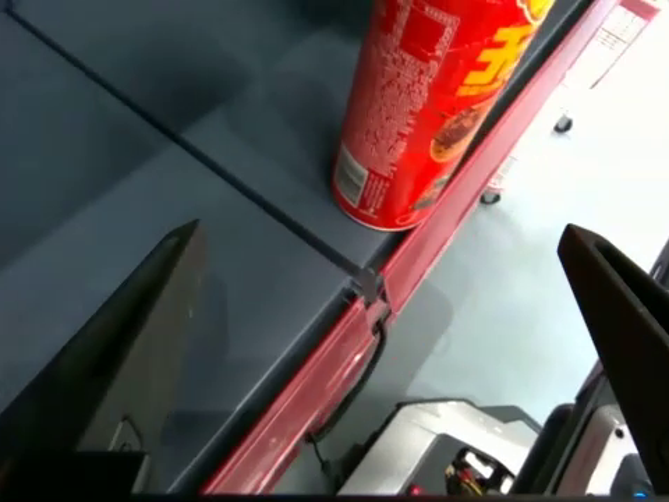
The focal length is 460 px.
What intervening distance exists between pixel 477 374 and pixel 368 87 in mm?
1117

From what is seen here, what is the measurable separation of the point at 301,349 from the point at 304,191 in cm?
9.6

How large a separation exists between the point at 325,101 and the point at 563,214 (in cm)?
138.7

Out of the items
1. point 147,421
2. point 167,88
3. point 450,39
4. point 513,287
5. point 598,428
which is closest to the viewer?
point 147,421

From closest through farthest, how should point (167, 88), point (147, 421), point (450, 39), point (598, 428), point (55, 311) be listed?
point (147, 421) → point (450, 39) → point (55, 311) → point (167, 88) → point (598, 428)

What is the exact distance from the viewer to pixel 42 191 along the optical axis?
0.830 feet

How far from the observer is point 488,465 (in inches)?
37.16

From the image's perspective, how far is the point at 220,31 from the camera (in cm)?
32.9

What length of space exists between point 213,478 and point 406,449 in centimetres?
80.0

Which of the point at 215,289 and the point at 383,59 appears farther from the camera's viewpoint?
the point at 215,289

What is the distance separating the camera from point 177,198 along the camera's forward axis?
0.263 metres

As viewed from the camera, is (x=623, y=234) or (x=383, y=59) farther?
(x=623, y=234)

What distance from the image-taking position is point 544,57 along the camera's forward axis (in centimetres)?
37.2

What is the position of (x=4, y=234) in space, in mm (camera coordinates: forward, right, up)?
(239, -168, 8)

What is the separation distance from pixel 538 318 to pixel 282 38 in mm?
1193

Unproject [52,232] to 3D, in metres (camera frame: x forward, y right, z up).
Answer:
(0.243, -0.147, 0.010)

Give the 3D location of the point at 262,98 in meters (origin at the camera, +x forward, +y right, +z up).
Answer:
(0.305, -0.047, 0.100)

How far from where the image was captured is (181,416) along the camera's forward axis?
0.210m

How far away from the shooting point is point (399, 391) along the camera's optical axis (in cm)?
112.7

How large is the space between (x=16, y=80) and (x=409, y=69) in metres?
0.247

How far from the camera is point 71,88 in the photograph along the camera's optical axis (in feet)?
0.940

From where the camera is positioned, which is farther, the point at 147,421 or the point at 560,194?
the point at 560,194

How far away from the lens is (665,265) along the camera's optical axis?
439mm
